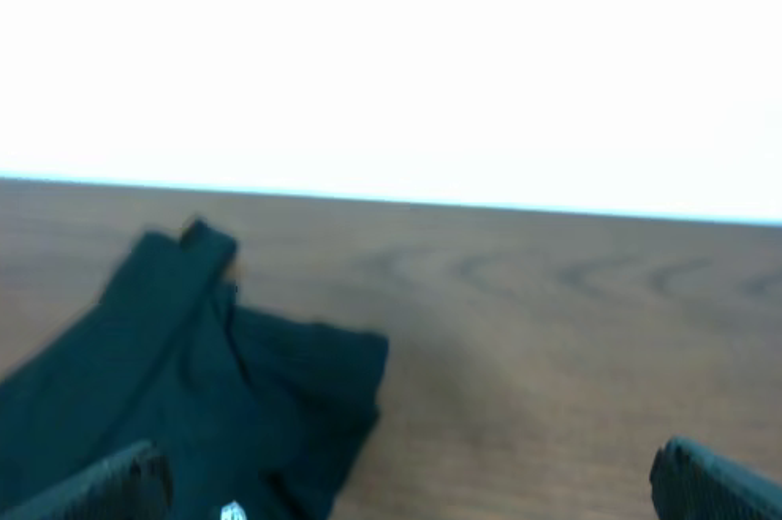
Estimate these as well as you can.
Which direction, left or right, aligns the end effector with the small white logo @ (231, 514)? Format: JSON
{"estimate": "left"}
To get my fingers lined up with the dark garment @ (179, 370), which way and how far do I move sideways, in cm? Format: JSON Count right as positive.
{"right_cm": -19.7}
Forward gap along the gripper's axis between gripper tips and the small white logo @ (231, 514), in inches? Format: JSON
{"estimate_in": 6.5}
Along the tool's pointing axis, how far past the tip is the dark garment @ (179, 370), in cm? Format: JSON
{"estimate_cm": 28.2}
